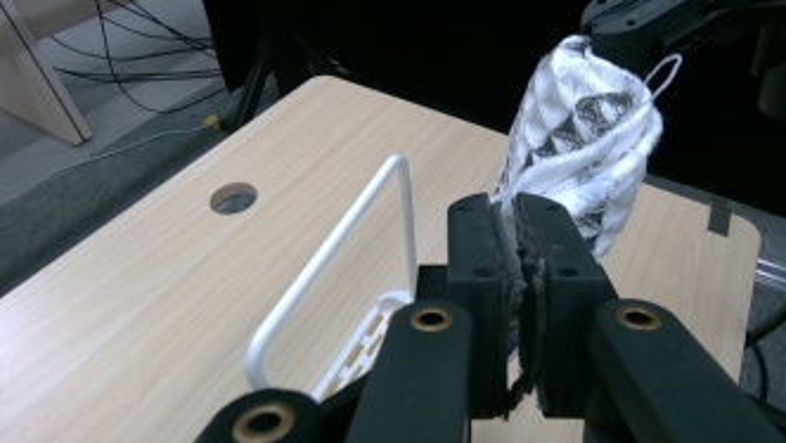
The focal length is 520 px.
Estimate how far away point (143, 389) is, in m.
0.40
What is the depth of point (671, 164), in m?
1.27
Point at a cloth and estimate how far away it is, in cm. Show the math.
Location: (588, 140)
Endpoints: (517, 117), (645, 168)
Span in pixels = sqrt((645 - 517)^2 + (168 - 117)^2) = 138 px
True span: about 4.2 cm
Depth = focal length * true span / span in pixels = 520 * 4.2 / 138 = 15.8 cm
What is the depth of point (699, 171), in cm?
124.4
